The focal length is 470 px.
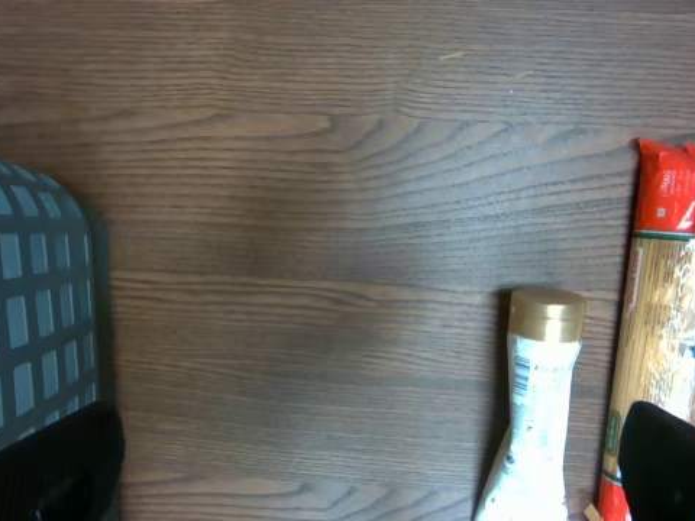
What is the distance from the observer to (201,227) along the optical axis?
1.214ft

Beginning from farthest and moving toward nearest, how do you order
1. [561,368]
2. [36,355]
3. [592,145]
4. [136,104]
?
[136,104] > [592,145] > [561,368] > [36,355]

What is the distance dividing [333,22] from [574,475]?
39.5cm

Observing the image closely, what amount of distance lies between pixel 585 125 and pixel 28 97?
42.8 cm

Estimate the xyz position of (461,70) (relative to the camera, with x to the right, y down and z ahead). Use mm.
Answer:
(85, -141, 346)

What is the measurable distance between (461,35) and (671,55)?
154mm

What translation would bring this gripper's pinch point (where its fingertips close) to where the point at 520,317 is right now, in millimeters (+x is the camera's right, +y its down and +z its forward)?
(113, 4, 213)

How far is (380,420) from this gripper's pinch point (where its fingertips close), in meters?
0.291

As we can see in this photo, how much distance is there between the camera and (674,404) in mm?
315

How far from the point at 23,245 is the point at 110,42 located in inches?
7.34

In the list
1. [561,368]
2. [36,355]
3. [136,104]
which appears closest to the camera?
[36,355]

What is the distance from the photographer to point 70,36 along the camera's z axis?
367mm

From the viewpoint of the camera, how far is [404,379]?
1.202 ft

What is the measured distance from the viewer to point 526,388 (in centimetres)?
30.5

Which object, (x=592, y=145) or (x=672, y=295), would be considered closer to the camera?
(x=672, y=295)

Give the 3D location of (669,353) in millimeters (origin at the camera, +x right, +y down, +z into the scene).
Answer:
(222, 64, 312)

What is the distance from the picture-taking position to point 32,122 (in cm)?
37.4

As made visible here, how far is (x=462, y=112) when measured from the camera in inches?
13.70

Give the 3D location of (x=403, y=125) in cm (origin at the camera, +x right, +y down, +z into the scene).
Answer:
(4.2, -10.2, 35.2)

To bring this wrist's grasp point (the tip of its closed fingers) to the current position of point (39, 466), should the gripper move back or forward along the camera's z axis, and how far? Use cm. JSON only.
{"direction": "back", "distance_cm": 2.2}

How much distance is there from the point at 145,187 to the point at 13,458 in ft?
1.084

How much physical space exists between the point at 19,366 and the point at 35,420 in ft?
0.112

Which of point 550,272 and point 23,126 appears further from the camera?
point 23,126

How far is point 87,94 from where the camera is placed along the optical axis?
369 mm

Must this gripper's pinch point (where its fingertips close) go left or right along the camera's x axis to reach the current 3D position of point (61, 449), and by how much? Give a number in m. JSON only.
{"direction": "left", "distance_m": 0.049}

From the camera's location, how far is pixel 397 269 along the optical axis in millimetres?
360

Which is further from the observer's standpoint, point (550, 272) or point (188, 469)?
point (188, 469)
